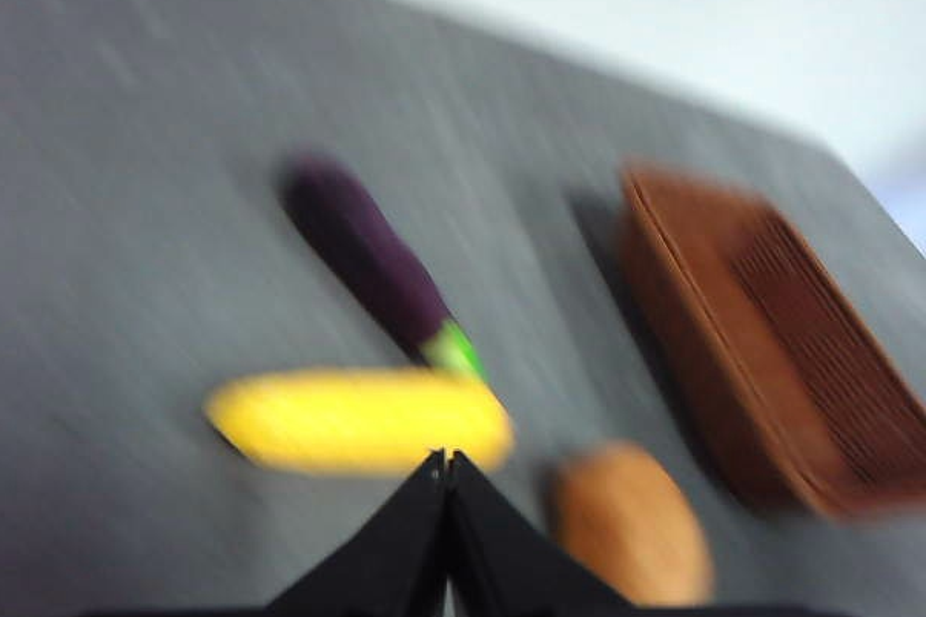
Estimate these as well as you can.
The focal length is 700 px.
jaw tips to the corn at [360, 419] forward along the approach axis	15 cm
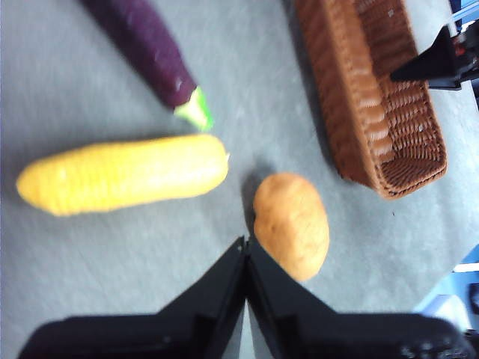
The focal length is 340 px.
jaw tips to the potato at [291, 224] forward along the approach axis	12 cm
